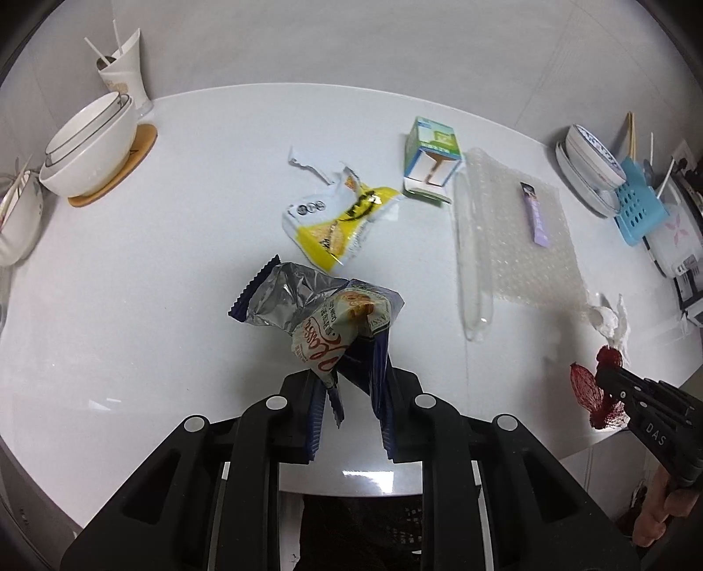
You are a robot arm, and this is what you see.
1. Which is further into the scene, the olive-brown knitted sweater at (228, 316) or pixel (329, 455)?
I'd need a view that shows the olive-brown knitted sweater, and this one doesn't.
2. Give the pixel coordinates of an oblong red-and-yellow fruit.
I don't see the oblong red-and-yellow fruit anywhere in the frame.
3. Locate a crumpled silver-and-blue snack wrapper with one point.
(325, 316)
